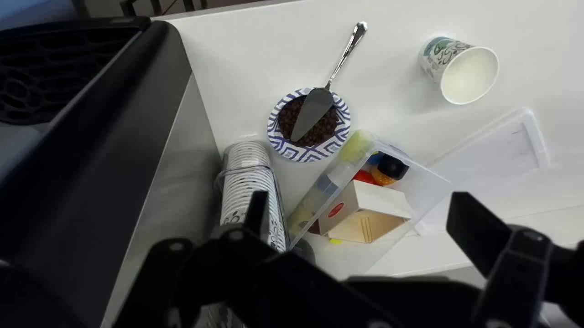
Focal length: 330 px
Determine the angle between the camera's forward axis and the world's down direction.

36°

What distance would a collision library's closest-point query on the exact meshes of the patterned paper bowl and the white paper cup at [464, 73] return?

5.5 in

